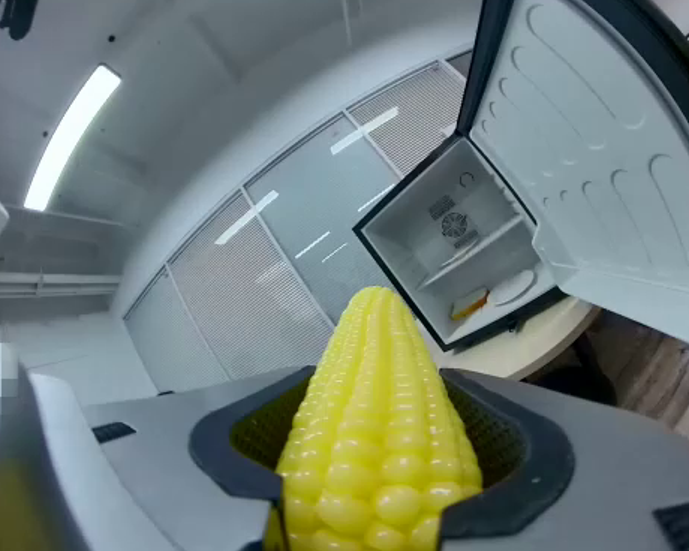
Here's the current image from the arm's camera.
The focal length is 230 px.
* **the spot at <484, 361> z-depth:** 468 millimetres
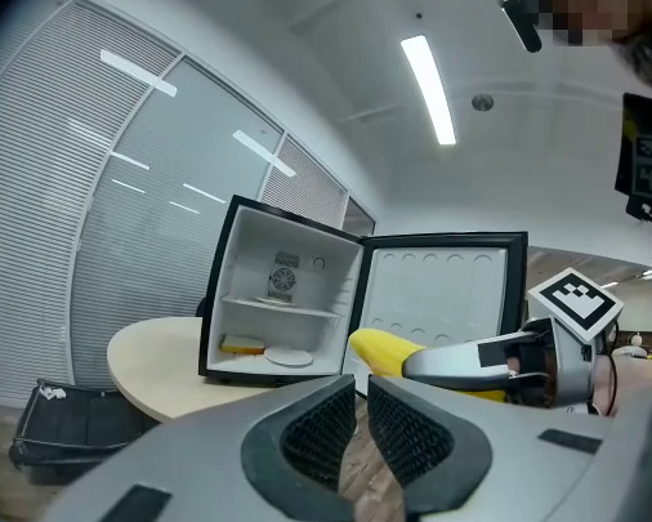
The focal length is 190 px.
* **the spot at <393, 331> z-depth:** 435 millimetres
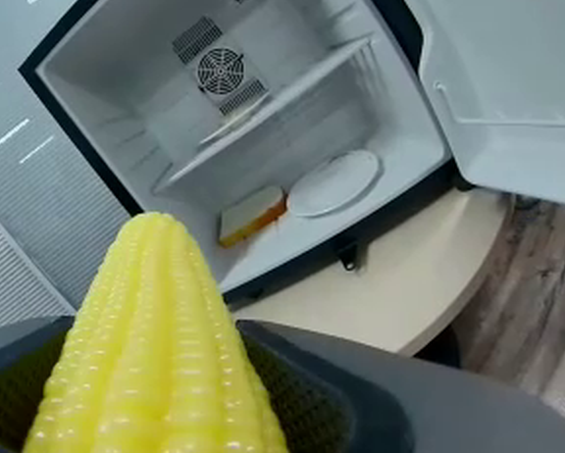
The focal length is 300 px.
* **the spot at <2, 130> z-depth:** 859 millimetres
